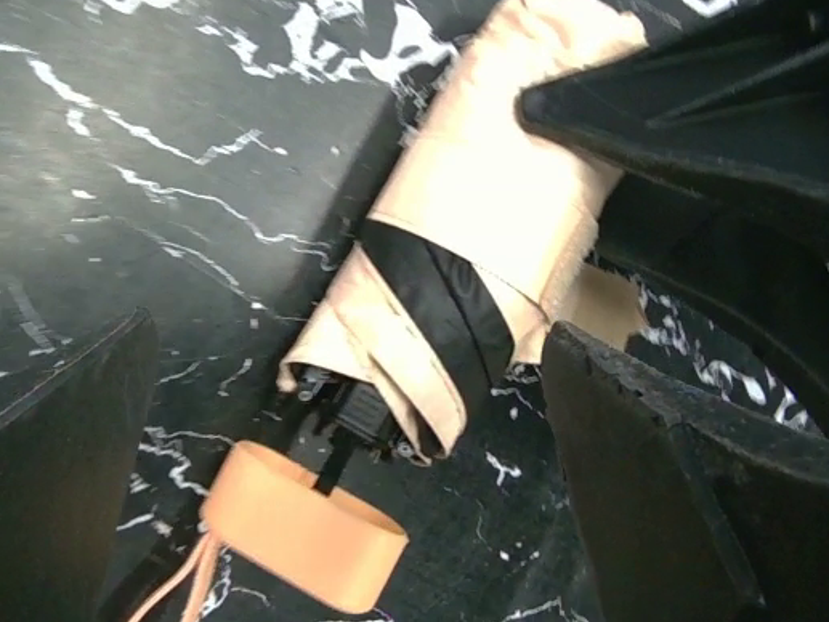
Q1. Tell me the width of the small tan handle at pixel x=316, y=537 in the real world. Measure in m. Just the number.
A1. 0.023

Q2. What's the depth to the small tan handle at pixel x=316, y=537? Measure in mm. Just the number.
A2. 175

